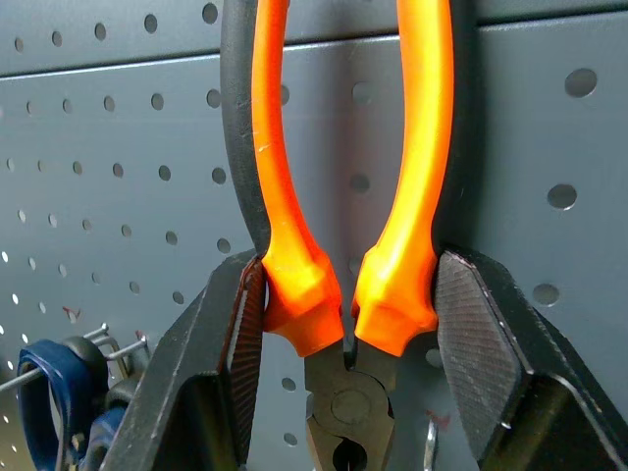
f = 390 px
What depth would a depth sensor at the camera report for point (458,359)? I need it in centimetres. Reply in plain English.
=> Along the camera's viewing axis, point (458,359) is 7.7 centimetres out.
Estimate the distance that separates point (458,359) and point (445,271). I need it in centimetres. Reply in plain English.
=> Taking depth into account, point (458,359) and point (445,271) are 1.8 centimetres apart.
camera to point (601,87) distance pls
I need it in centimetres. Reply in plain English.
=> The scene depth at point (601,87) is 8.2 centimetres.
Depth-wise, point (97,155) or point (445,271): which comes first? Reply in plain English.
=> Point (97,155) and point (445,271) differ in depth, and the closer of them is point (445,271).
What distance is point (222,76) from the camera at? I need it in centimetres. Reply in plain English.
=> The camera sees point (222,76) at a depth of 7.9 centimetres.
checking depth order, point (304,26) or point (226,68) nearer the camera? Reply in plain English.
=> Measured from the camera, the closer of point (304,26) and point (226,68) is point (226,68).
